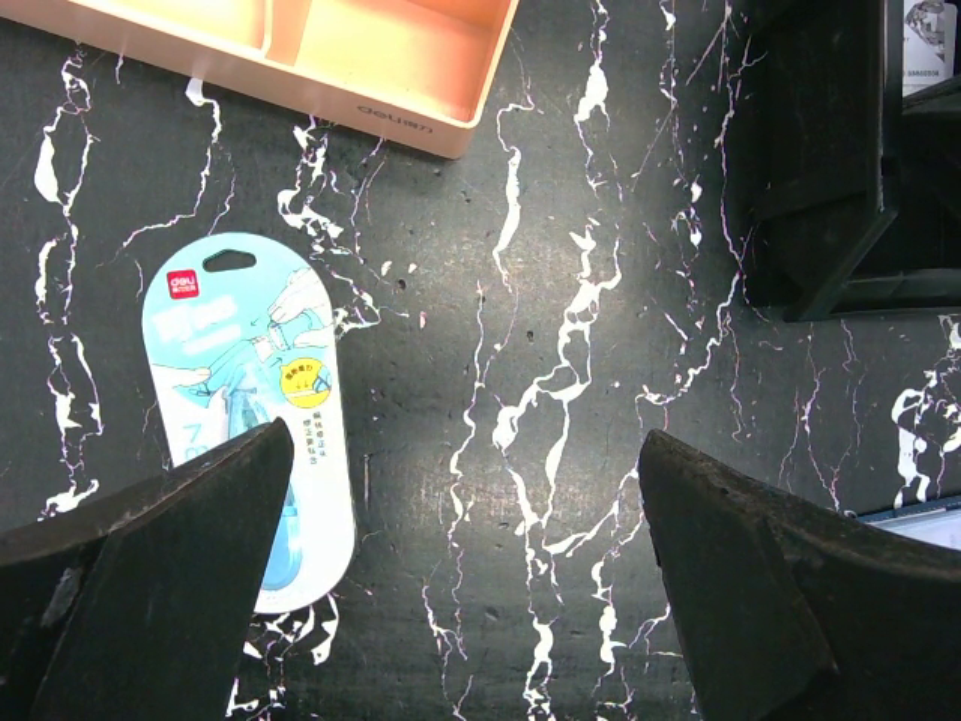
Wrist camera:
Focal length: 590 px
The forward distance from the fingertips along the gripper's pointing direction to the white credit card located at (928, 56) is 22 centimeters.
